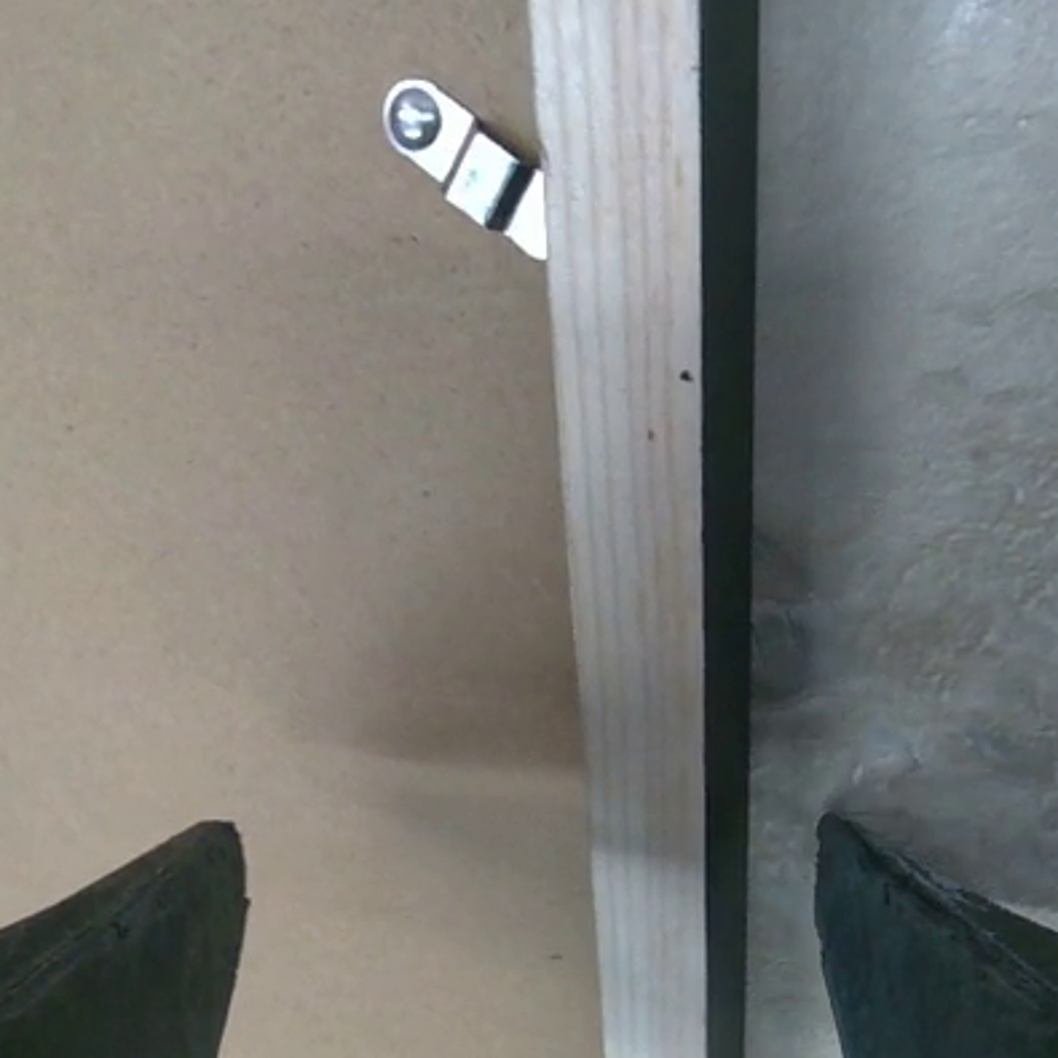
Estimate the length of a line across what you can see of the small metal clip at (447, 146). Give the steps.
Physical span ≈ 2.2 cm
Opposite edges: (389, 97), (544, 228)
Span in pixels = √((544 − 389)² + (228 − 97)²) = 203 px
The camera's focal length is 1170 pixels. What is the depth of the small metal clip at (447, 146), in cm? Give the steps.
Depth = focal length × physical span / span in pixels = 1170 × 2.2 / 203 = 12.7 cm
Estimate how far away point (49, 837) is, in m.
0.21
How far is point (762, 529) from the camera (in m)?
0.13
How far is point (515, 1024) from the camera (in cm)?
19.4
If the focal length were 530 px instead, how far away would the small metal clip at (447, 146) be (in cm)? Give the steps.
Depth = focal length × physical span / span in pixels = 530 × 2.2 / 203 = 5.7 cm
